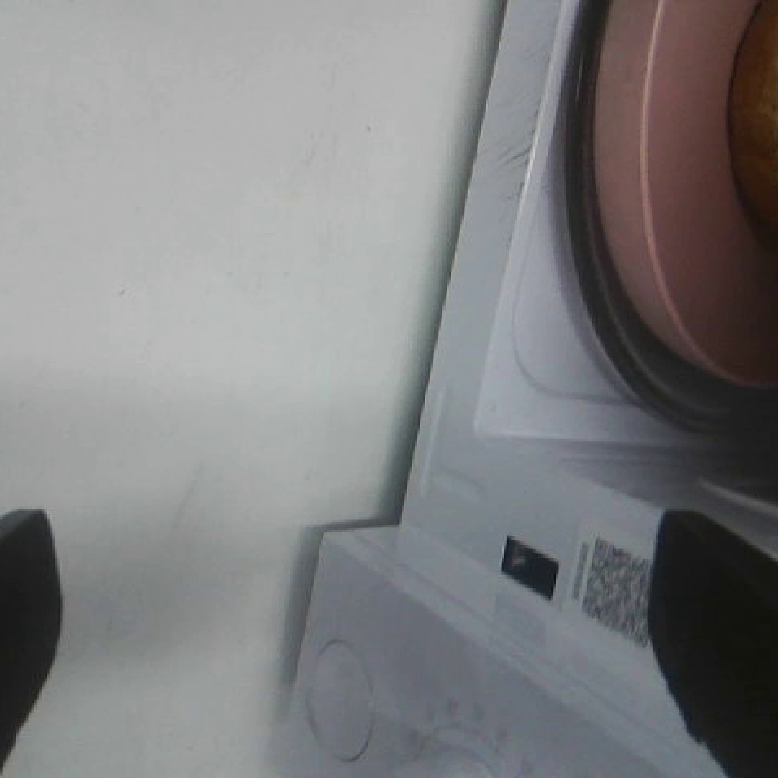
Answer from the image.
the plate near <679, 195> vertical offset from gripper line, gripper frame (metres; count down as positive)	-0.024
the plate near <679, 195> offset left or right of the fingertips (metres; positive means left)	-0.116
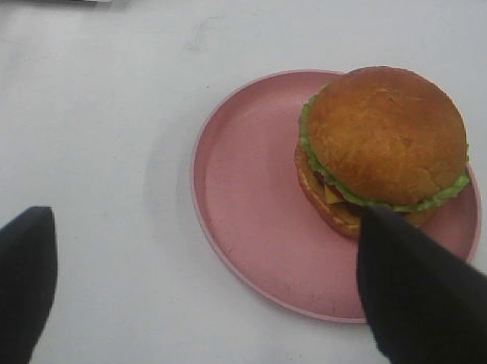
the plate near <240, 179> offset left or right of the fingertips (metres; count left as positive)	-0.030
